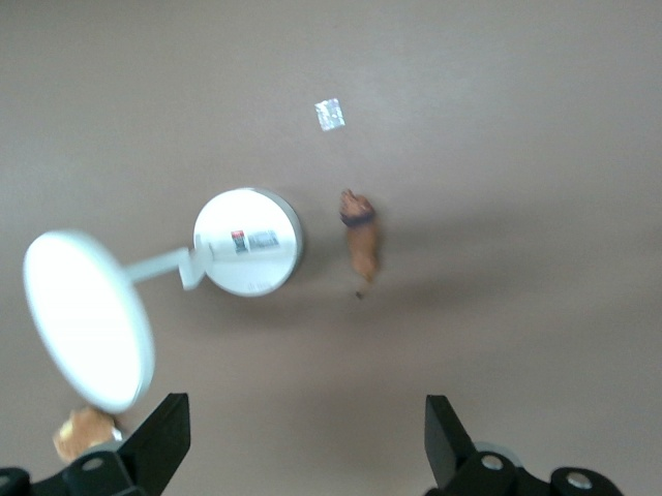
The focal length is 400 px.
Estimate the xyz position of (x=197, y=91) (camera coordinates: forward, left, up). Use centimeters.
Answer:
(43.9, 15.1, 17.8)

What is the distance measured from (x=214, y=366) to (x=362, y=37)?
42.5 centimetres

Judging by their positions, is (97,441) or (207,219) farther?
(97,441)

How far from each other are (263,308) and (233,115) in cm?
22.7

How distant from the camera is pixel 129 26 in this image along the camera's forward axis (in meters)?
0.433

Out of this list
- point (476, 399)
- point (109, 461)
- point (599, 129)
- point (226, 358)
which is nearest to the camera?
point (109, 461)

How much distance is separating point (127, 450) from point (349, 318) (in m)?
0.371

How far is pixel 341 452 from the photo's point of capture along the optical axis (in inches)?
20.56

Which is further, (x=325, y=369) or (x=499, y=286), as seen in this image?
(x=325, y=369)

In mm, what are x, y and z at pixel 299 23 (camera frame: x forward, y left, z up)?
(409, 36, 236)

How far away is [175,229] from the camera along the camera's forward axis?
481 mm

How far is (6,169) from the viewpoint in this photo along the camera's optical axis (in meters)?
0.494

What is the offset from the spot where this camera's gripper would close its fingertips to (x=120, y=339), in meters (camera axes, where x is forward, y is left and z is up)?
(0.066, 0.113, 0.012)

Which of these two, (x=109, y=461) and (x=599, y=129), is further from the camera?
(x=599, y=129)

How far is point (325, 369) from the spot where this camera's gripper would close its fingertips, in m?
0.343

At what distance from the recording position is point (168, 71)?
0.439 metres

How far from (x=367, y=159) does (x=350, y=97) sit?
67 mm

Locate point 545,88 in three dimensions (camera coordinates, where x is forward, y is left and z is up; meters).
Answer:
(0.393, -0.209, 0.162)

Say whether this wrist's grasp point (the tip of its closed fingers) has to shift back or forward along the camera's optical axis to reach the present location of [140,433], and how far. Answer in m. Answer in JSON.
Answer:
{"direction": "back", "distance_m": 0.045}

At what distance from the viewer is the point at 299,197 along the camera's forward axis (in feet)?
1.481

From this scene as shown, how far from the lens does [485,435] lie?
1.603ft

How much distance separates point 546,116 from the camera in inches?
15.68

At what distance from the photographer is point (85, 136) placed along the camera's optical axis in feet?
1.539

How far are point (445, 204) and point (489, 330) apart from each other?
6.10 inches

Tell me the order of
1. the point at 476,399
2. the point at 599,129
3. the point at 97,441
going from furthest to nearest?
the point at 97,441 → the point at 476,399 → the point at 599,129

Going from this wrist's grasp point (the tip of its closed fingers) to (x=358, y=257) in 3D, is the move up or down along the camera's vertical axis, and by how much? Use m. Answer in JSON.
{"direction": "up", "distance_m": 0.057}

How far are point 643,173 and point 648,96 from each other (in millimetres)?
73
